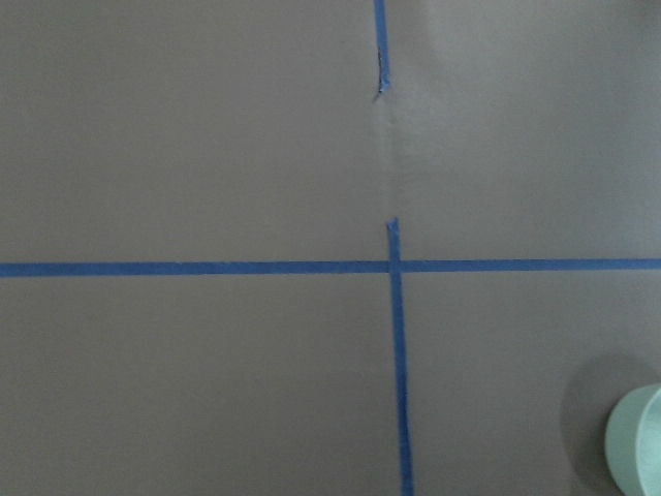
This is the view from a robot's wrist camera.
Give me the range from the camera to the spot at pixel (x=14, y=186).
13.2 in
Tell me which of the spot at pixel (x=167, y=308) and the spot at pixel (x=438, y=176) sits nearer to the lens.
The spot at pixel (x=167, y=308)
What is the distance between the camera and the spot at pixel (x=89, y=336)?
12.8 in
For this image, determine the depth of the spot at pixel (x=617, y=393).
16.1 in
What's the camera depth reading for the spot at pixel (x=192, y=256)?
13.9 in
How far away does the spot at pixel (x=218, y=471) sit from the point where this was shot?
12.9 in
Work out how far the spot at pixel (x=89, y=336) is from the spot at pixel (x=167, y=308).
2.1 in
